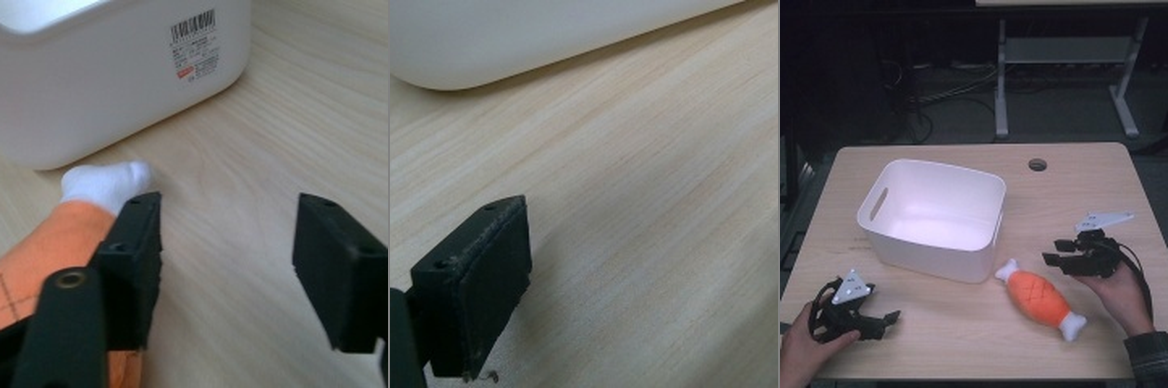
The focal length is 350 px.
Estimate depth: the bin at column 504, row 41.
[A] 0.16 m [B] 0.27 m
Answer: A
How far is the point at column 426, row 92 to the bin at column 504, row 41? Roughly is fine.
Answer: 0.05 m
I need to know if the point at column 612, row 78 is closer than 0.3 m to the camera.
[A] Yes [B] No
Answer: A
